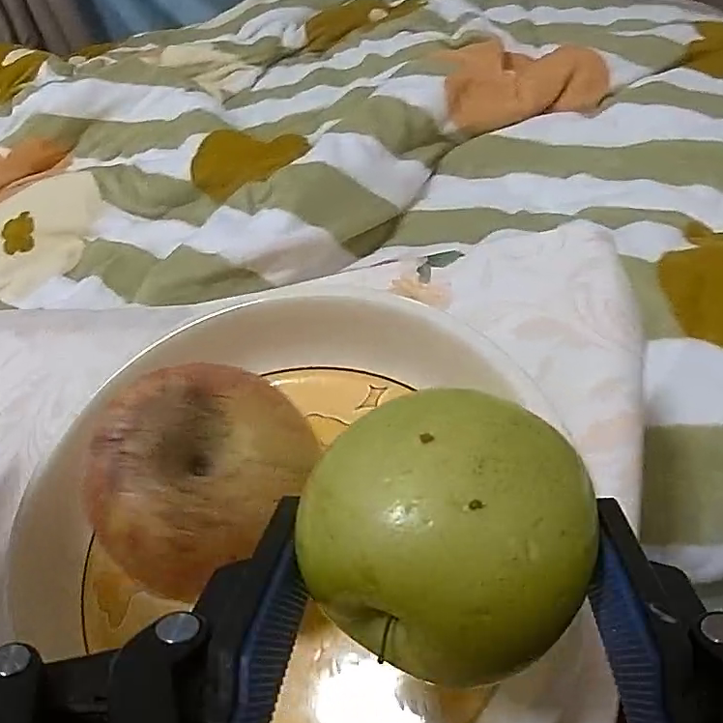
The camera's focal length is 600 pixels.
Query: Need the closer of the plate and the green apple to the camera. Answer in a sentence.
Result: It's the green apple.
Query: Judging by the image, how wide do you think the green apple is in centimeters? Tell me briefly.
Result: The green apple: about 5.1cm.
